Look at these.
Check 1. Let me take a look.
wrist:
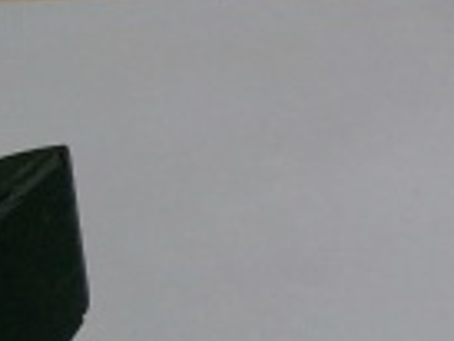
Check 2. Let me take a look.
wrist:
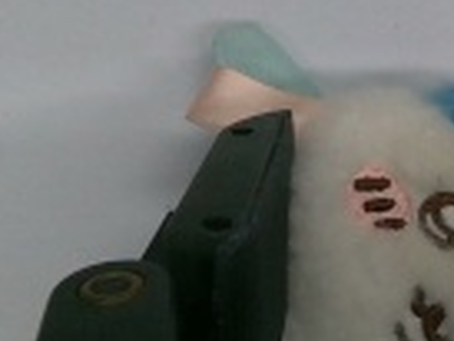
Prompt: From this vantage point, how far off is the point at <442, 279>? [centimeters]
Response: ~8.0 cm

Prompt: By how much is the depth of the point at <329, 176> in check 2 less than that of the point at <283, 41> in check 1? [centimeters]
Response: 34.1 cm

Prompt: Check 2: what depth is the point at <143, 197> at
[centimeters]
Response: ~12.7 cm

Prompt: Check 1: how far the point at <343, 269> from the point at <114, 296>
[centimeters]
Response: ~8.4 cm

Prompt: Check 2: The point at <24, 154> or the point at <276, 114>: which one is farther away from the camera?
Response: The point at <24, 154>

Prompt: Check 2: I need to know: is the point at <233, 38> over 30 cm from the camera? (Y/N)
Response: N

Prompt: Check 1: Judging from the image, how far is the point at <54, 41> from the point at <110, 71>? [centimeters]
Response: ~4.7 cm

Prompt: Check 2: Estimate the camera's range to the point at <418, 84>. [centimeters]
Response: ~13.3 cm

